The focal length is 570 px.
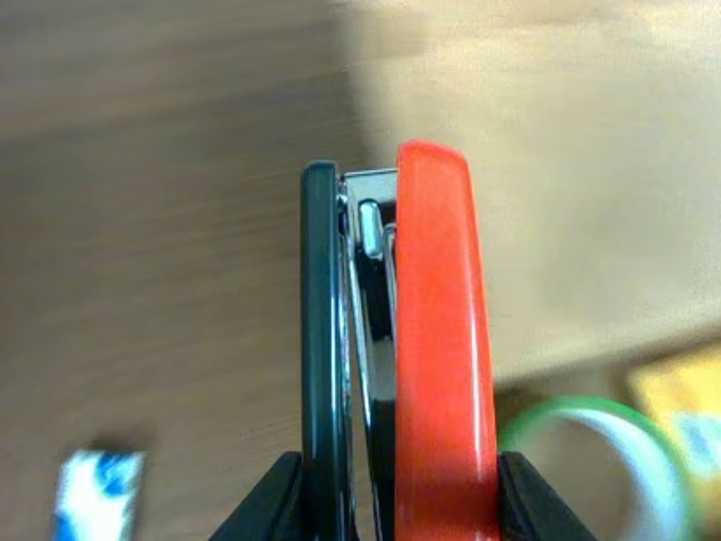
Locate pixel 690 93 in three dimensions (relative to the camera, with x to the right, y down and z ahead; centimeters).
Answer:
(13.7, -7.3, 22.4)

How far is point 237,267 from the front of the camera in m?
0.336

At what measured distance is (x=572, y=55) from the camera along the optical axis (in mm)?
228

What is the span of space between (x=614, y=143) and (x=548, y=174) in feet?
0.103

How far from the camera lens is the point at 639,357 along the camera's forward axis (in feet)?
0.980

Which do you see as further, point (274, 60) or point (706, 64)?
point (274, 60)

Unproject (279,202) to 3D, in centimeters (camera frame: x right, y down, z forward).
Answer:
(-4.7, -4.0, 34.6)

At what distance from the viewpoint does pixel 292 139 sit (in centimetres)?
35.8

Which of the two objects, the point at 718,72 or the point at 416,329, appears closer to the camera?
the point at 416,329

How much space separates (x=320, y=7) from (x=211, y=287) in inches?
7.90

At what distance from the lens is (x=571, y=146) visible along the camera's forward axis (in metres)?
0.222

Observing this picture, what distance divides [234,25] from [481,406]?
370 millimetres

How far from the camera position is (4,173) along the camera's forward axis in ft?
1.201

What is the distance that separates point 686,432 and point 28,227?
0.385 metres

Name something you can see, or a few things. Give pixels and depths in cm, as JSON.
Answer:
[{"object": "red-and-dark stapler", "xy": [437, 348], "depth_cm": 8.2}, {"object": "cardboard box", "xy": [602, 171], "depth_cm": 22.0}]

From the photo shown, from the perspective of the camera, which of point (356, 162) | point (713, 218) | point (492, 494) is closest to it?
point (492, 494)

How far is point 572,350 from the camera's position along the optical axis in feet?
0.683

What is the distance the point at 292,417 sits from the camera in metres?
0.308
